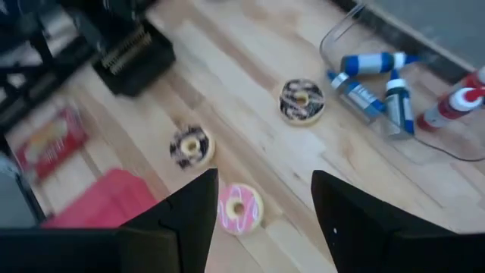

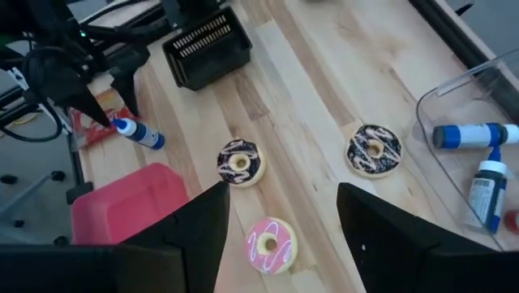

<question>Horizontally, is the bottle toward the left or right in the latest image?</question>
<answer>left</answer>
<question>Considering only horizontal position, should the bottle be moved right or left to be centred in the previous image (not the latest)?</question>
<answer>left</answer>
